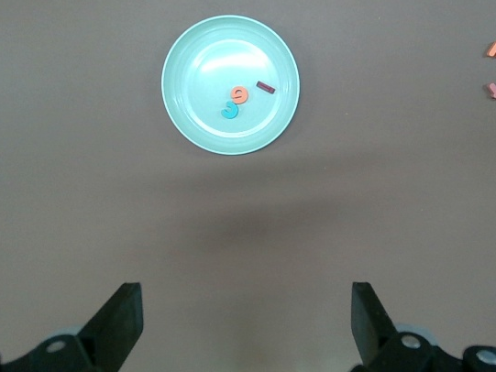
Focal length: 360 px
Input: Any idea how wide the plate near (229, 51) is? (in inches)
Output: Approximately 7.8 in
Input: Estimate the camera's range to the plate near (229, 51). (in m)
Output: Approximately 0.517 m
